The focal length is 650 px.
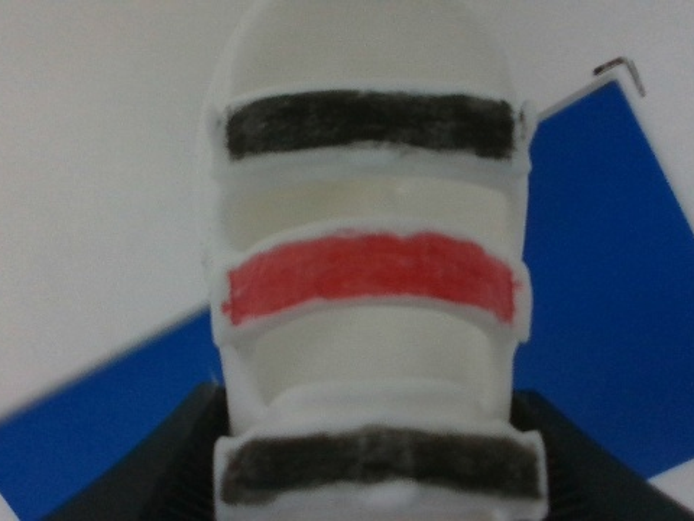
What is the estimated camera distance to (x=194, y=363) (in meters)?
0.17

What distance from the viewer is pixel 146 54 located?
16.6 cm

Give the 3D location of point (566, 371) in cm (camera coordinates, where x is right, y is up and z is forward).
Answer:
(5.7, -2.9, 17.3)

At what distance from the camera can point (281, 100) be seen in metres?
0.09

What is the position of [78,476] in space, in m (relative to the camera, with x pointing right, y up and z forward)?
(-0.076, -0.061, 0.181)

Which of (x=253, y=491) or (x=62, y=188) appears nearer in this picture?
(x=253, y=491)

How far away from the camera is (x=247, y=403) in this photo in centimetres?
9.3

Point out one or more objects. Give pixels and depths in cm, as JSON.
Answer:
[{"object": "mat", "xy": [631, 291], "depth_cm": 16.9}, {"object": "white shoe", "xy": [363, 275], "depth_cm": 8.8}]

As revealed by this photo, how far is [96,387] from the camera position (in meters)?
0.18

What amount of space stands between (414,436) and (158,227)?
0.11 meters

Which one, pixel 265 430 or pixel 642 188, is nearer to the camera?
pixel 265 430

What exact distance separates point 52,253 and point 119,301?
0.02 meters

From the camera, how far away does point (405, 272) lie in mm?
89

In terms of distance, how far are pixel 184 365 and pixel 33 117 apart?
0.08 metres

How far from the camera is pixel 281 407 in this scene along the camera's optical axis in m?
0.09

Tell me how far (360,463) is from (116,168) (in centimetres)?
12.1

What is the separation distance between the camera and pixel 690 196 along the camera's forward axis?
0.17 metres
